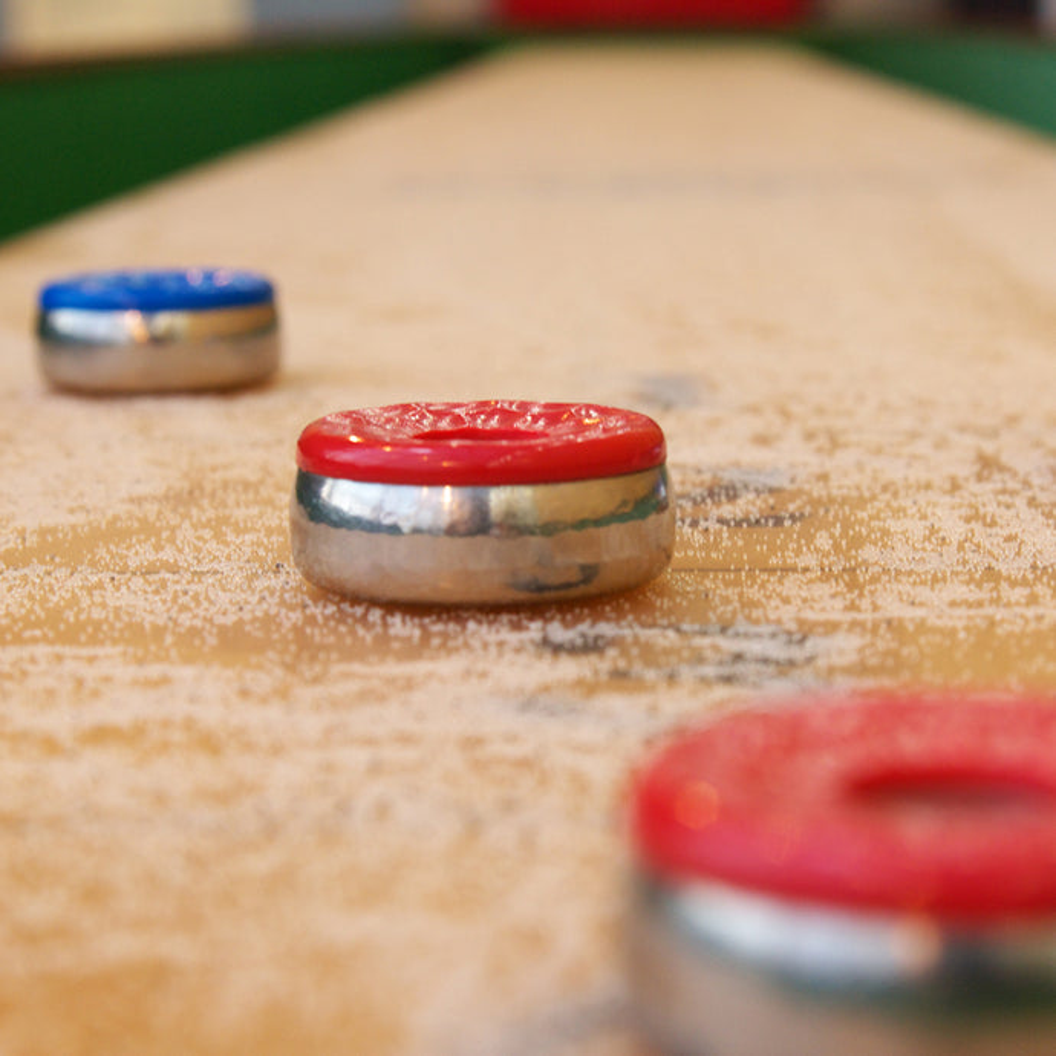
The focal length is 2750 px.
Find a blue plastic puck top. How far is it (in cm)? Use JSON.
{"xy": [156, 290], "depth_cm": 63.6}
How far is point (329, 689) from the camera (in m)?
0.402
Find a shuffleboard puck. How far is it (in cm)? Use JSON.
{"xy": [481, 501], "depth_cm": 42.4}
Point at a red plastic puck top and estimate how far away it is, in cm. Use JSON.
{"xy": [481, 443], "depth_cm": 43.2}
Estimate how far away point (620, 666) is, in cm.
41.1
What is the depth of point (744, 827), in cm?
29.5
